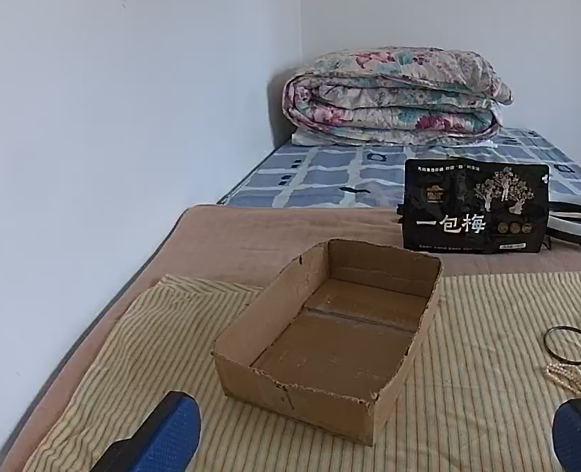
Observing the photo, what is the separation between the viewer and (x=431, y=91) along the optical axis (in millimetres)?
1266

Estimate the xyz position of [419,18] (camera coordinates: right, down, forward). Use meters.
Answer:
(0.495, -0.931, 1.578)

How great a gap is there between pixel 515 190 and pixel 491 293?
185 millimetres

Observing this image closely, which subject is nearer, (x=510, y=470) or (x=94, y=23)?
(x=510, y=470)

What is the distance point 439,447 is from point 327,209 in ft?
1.858

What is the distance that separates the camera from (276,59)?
1411 millimetres

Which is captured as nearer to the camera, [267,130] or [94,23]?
[94,23]

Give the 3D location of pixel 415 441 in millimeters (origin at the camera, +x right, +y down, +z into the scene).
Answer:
(106, 181, 334)

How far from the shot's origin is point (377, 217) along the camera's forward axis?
785mm

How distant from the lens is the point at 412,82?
1253mm

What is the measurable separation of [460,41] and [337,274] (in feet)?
4.823

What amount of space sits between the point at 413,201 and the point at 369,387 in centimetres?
33.4

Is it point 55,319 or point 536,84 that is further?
point 536,84

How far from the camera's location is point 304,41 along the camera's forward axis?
1728 mm

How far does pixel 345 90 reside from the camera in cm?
131.9

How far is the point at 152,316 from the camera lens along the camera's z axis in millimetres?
546

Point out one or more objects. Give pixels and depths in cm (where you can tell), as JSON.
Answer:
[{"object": "folded quilt", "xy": [392, 96], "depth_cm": 130.7}, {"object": "black snack bag", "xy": [475, 214], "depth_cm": 62.0}, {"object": "dark bangle", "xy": [572, 344]}, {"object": "open cardboard box", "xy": [329, 339], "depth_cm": 47.3}, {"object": "white pearl strand", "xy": [572, 380]}]

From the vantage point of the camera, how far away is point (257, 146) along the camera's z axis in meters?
1.286
